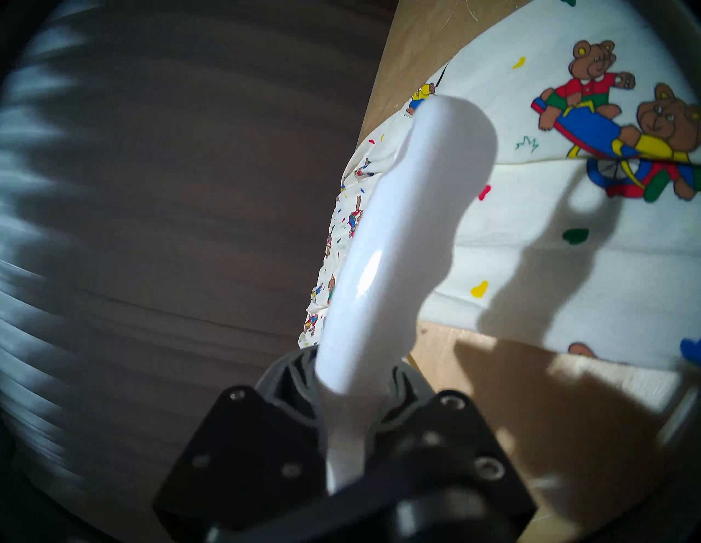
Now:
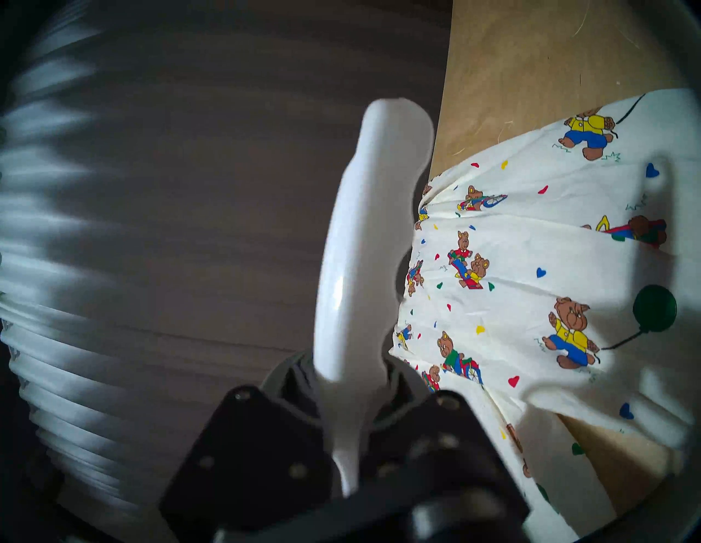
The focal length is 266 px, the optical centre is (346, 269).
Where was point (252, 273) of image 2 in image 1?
[209, 249]
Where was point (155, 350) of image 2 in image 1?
[107, 316]
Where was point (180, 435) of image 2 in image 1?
[124, 406]
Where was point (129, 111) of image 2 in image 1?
[116, 84]
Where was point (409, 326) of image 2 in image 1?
[325, 287]
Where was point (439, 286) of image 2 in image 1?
[343, 245]
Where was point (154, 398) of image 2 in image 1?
[102, 365]
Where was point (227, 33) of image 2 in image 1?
[215, 23]
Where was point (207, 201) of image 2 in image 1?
[174, 175]
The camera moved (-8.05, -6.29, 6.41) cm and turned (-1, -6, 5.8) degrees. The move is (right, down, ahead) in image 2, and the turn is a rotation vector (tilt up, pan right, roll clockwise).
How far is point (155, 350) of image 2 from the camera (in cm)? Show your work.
Same point in image 1: (107, 316)
Lens distortion: too large to triangulate
Depth ≈ 106.1 cm
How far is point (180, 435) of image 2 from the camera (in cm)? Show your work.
Same point in image 1: (124, 406)
Lens distortion: too large to triangulate
Depth ≈ 115.4 cm
